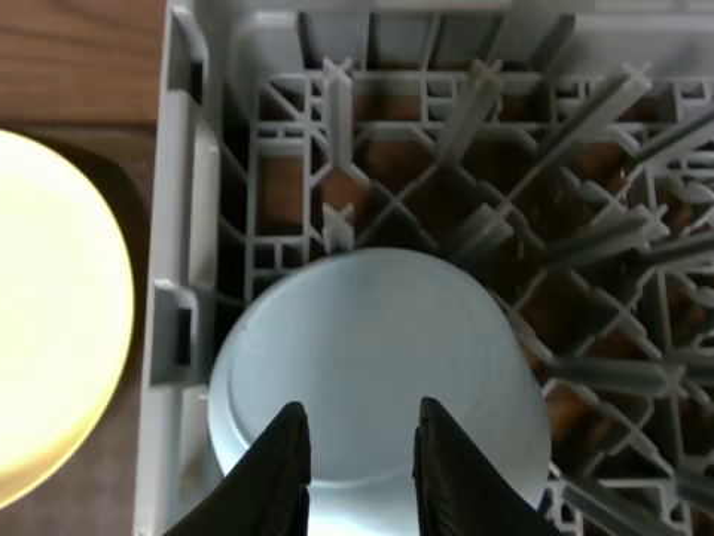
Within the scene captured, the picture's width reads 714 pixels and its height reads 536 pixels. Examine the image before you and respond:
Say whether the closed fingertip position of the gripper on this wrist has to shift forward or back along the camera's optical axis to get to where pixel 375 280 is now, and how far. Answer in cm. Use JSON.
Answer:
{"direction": "forward", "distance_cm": 6.8}

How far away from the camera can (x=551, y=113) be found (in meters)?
0.247

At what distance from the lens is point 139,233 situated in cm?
24.9

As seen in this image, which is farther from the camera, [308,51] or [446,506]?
[308,51]

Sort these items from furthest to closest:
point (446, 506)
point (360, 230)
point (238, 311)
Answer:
point (360, 230), point (238, 311), point (446, 506)

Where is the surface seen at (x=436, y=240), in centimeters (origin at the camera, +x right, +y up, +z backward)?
(4.0, 1.4, -24.5)

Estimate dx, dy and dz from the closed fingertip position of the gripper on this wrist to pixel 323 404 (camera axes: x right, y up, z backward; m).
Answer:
(-0.009, -0.006, -0.049)

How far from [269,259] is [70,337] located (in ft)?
0.352

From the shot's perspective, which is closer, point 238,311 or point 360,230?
point 238,311

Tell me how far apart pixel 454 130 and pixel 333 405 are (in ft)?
0.445

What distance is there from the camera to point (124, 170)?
254mm

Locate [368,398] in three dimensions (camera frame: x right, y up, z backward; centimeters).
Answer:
(0.3, -3.9, -14.5)

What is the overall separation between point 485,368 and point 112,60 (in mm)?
260

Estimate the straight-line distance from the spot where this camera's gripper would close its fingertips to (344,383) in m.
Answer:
0.052

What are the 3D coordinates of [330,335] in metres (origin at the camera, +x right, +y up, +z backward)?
(-0.008, -0.022, -0.155)

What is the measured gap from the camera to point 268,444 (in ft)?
0.238

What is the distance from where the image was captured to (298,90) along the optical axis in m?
0.250

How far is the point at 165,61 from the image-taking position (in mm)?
161

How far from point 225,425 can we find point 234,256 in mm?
98

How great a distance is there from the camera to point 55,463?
217 millimetres

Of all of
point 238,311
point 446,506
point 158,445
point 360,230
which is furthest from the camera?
point 360,230

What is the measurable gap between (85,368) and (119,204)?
0.085m

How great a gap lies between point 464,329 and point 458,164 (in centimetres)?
11.2

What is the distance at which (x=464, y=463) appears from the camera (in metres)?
0.066

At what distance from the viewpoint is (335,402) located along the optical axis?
14.4 centimetres

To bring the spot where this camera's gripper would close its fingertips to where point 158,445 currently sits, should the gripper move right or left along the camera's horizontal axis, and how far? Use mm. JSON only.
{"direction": "left", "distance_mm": 58}
